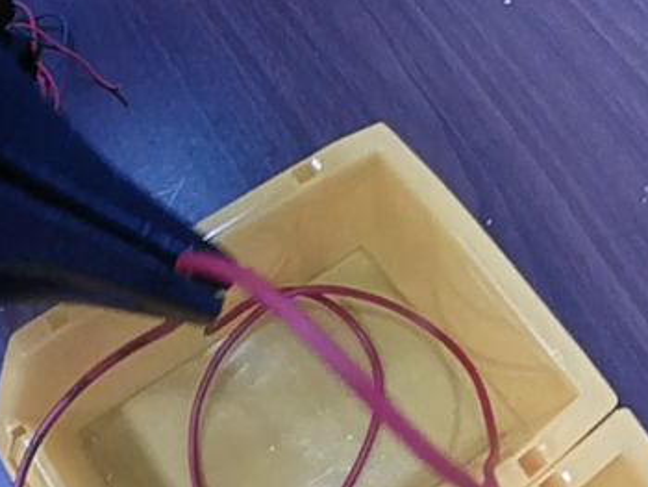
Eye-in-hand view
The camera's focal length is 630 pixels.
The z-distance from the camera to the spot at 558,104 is 12.4 in.
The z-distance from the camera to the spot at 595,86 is 12.7 in.
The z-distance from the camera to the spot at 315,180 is 7.7 in.
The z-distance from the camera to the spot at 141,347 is 8.2 in.
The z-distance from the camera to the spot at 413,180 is 7.8 in.
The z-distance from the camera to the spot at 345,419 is 9.4 in.
